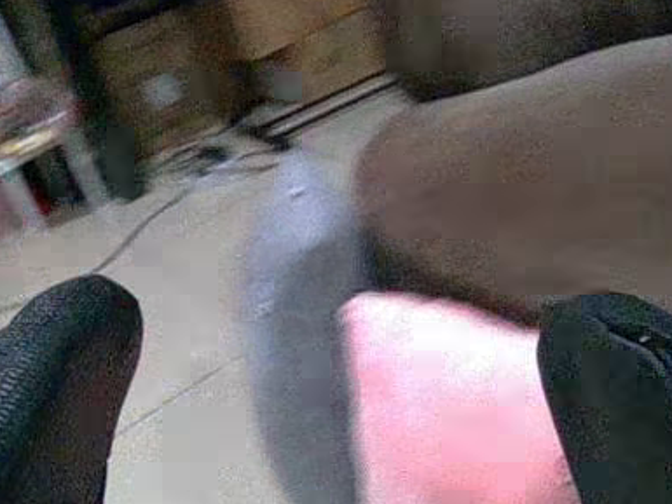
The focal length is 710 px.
how far behind the point at (632, 408), depth-wise, is the point at (470, 40), in cm?
About 79.2 centimeters.

What is the depth value of the point at (634, 23), in cm?
About 89.9 centimeters.

Depth to the point at (360, 415), please. In cm, please.
About 60.6 centimeters.

Taking 6 centimeters as the threshold, is the point at (596, 307) beyond it from the camera? Answer yes or no.
Yes.

please estimate depth for the point at (20, 419)
In cm, please.
About 6.3 centimeters.

